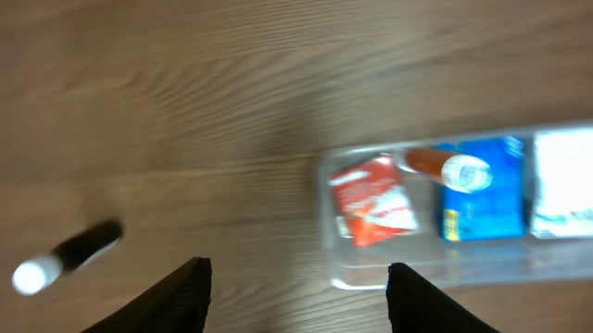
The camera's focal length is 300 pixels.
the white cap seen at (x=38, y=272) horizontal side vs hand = left
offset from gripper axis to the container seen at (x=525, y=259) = right 27.5 cm, down 18.6 cm
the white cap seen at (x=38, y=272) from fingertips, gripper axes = left 24.7 cm, down 14.3 cm, forward 13.9 cm
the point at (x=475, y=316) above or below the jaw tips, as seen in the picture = below
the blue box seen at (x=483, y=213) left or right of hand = right
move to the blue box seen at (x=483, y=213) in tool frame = right 19.5 cm, down 10.9 cm, forward 19.1 cm
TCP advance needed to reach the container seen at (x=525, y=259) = 20.4 cm
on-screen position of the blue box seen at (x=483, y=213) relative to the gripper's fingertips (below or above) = above
